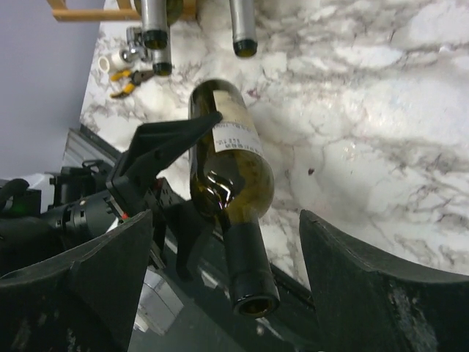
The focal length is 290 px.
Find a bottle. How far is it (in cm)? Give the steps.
Position in the image: (231, 177)
Endpoints: (192, 200), (272, 196)
Span in pixels = sqrt((272 - 192)**2 + (200 - 196)**2) = 80 px
Actual span ~ 6.6 cm
Distance from the camera = focal length * actual span / span in pixels = 290 * 6.6 / 80 = 23.9 cm
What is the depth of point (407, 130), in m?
0.31
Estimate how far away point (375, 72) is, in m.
0.33
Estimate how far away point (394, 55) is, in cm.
31.5
